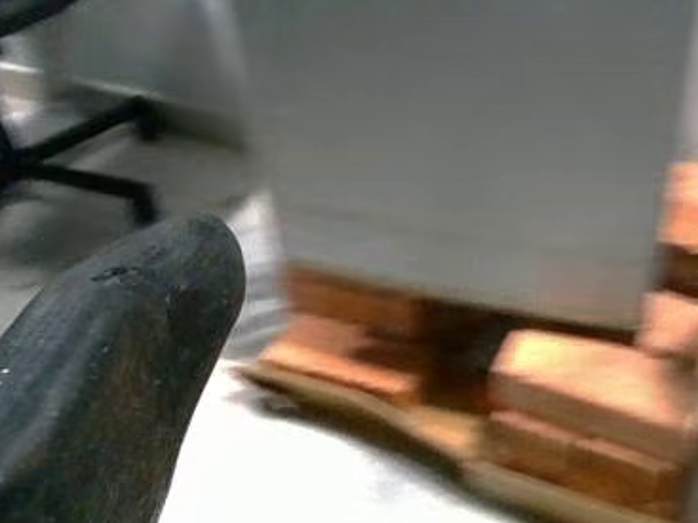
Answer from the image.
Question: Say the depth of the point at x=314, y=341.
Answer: About 1028 millimeters.

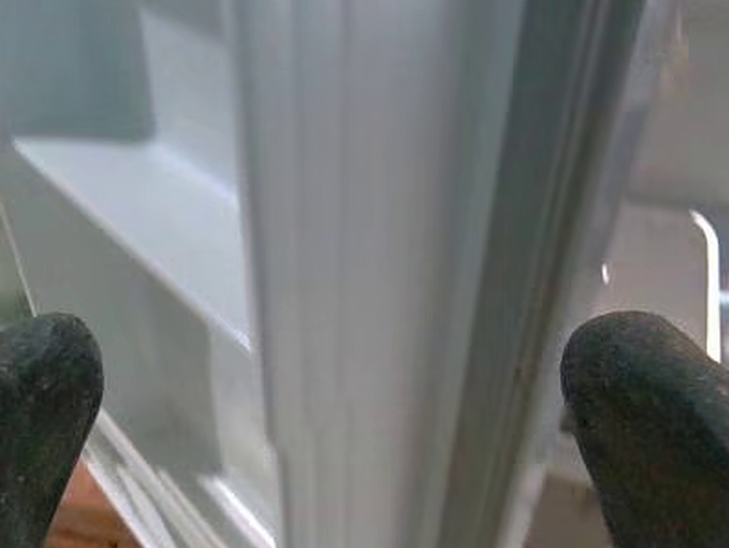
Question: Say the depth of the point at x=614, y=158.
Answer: About 225 millimeters.

